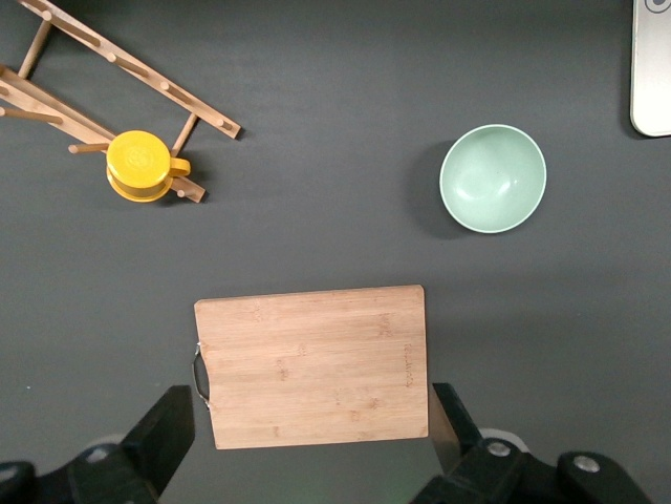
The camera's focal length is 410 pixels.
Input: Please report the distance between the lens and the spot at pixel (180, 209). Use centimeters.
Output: 57.4
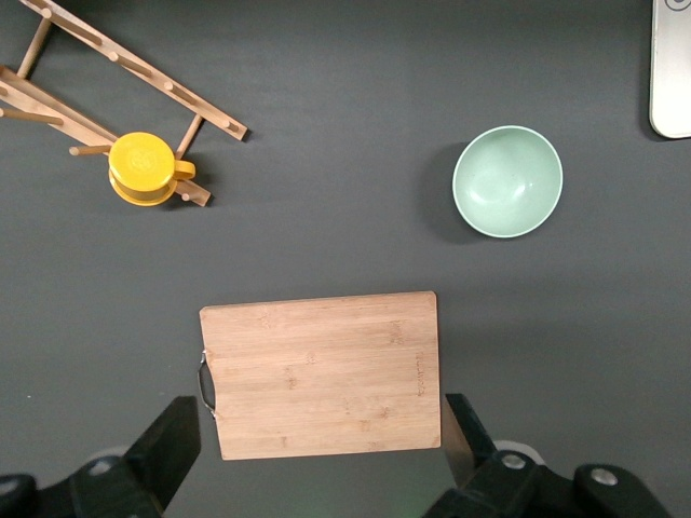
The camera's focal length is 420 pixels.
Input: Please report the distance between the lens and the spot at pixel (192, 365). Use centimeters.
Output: 61.4
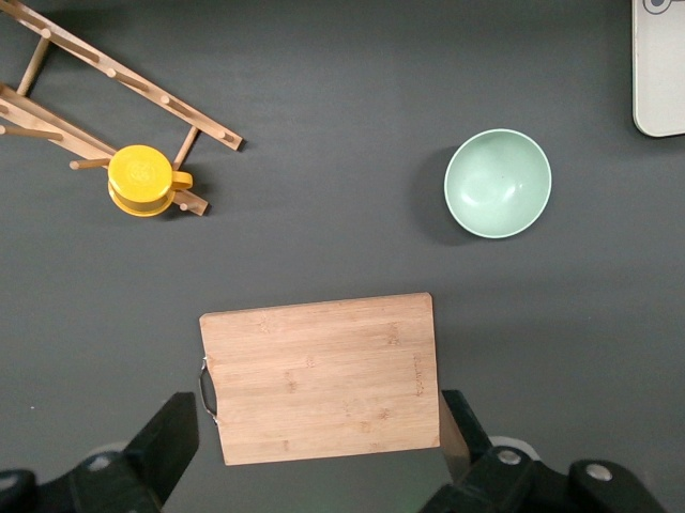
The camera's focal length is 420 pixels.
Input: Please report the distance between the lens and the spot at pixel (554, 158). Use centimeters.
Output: 56.6
